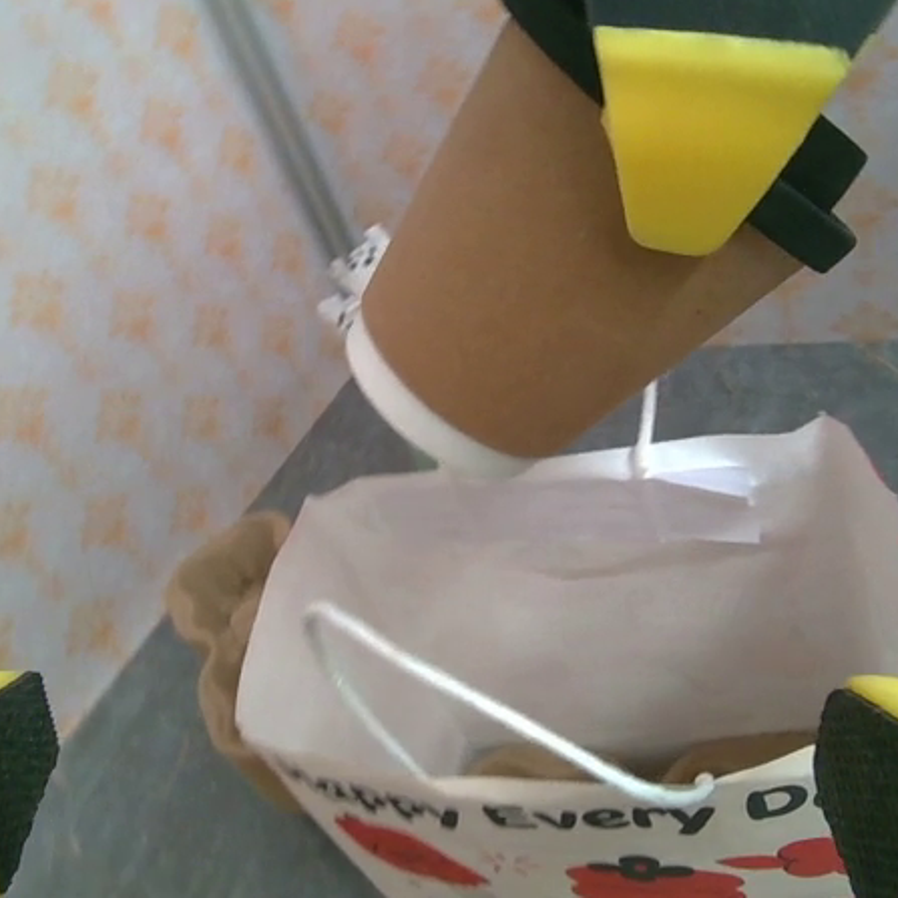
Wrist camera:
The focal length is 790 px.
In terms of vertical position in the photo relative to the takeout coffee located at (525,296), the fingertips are further down.
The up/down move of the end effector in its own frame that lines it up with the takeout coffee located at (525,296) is 25 millimeters up.
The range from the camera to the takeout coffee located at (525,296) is 159 millimeters.
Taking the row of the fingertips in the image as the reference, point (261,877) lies below it.
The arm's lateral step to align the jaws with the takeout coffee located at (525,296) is 18 millimeters right.
